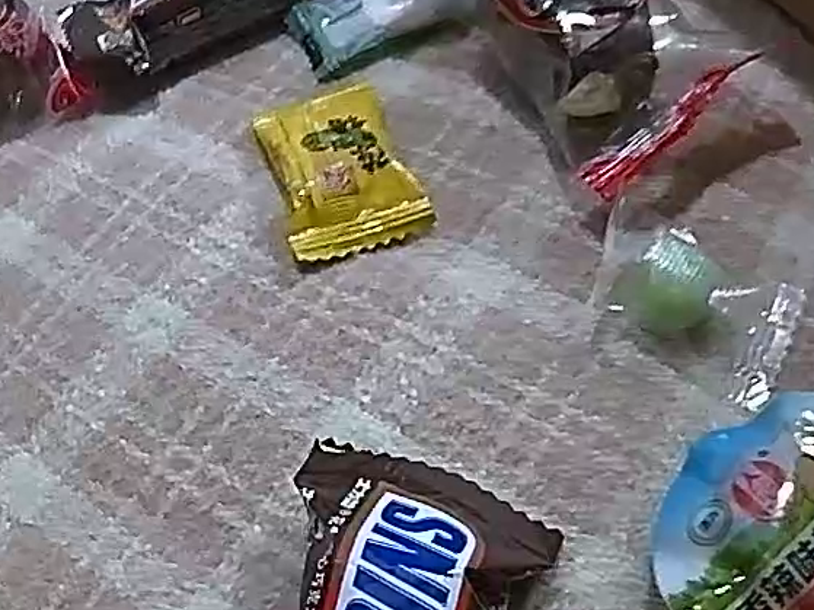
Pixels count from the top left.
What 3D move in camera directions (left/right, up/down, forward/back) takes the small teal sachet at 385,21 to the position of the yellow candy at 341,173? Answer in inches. left by 0.4 in, down by 1.8 in and back by 0.9 in
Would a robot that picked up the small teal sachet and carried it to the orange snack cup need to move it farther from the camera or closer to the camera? closer
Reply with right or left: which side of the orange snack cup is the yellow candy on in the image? left
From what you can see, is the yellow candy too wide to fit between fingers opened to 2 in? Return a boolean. false
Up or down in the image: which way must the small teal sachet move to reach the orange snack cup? down
